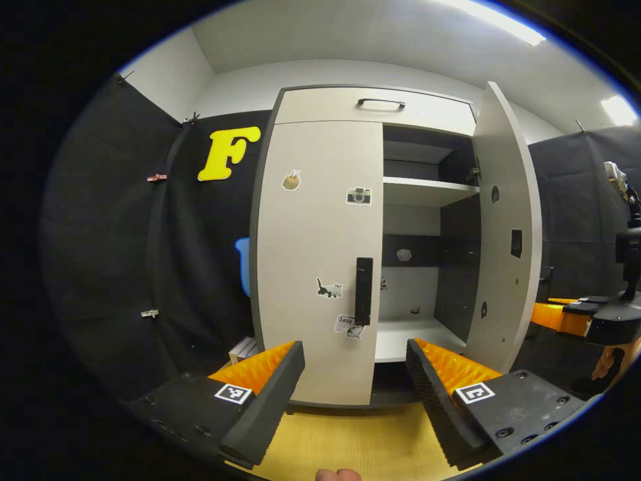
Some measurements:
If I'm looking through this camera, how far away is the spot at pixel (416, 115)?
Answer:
From the viewpoint of this photo, the spot at pixel (416, 115) is 39.8 centimetres away.
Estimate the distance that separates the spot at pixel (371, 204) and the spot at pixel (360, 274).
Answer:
The estimated distance from the spot at pixel (360, 274) to the spot at pixel (371, 204) is 15.7 centimetres.
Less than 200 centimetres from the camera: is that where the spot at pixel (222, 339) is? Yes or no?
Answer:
Yes.
